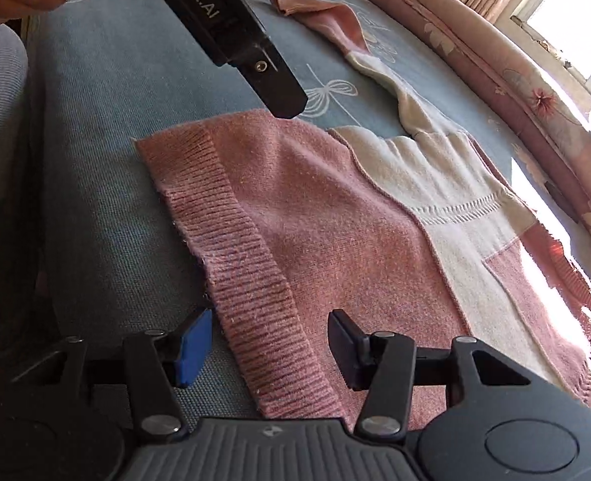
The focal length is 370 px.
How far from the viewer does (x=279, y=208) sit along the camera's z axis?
0.219 meters

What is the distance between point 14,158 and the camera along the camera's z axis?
0.211m

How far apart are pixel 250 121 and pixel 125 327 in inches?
6.02

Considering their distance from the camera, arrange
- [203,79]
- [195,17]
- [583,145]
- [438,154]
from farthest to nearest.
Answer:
1. [583,145]
2. [438,154]
3. [203,79]
4. [195,17]

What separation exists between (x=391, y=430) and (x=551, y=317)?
390 millimetres

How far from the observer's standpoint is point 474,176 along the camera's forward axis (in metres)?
0.437

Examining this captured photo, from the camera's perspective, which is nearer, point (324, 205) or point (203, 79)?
point (324, 205)

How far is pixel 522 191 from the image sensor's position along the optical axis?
55.8 cm

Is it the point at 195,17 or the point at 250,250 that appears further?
the point at 250,250

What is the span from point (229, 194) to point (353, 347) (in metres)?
0.133

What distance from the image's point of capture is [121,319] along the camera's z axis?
0.491ft

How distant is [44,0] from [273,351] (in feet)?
0.604

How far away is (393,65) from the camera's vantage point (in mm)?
597

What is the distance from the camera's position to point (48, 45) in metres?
0.235

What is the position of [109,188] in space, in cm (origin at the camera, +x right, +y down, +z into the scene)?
(-10.3, -2.8, 18.6)

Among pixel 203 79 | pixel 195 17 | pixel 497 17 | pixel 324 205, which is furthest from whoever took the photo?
pixel 497 17

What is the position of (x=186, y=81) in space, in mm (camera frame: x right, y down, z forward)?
(-88, -130, 276)

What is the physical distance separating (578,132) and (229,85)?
94.7cm

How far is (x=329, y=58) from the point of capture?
17.50 inches

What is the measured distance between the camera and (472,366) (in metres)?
0.076

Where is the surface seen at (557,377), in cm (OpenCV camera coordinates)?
(24.8, 12.9, 26.7)

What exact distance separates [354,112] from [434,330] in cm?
25.0

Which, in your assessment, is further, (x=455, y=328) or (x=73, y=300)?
(x=455, y=328)
